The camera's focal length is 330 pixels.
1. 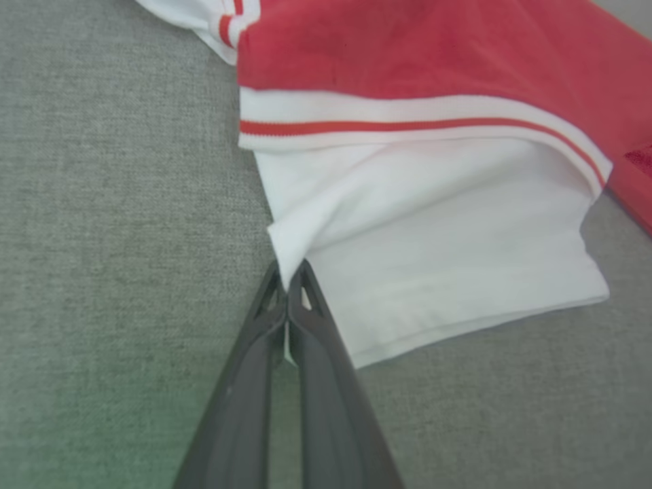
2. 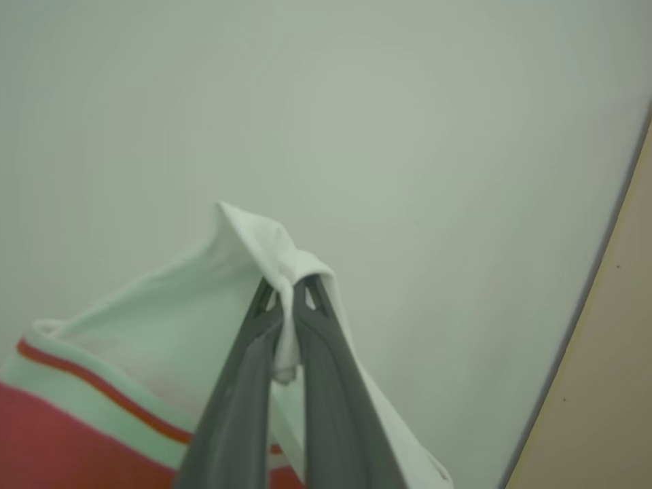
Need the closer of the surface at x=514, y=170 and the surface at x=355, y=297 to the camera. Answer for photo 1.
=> I'd say the surface at x=355, y=297.
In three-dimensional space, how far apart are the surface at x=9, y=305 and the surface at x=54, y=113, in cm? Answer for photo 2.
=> About 20.6cm apart.
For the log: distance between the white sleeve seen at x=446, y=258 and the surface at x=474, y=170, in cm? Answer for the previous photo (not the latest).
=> My estimate is 3.3cm.
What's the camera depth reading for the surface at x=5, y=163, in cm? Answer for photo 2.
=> Close to 29.0cm.
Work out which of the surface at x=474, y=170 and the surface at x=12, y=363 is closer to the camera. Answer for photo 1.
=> It's the surface at x=12, y=363.
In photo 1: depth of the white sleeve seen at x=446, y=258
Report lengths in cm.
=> I'd estimate 12.8cm.
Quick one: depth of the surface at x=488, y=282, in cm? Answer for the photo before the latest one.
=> I'd say 13.2cm.
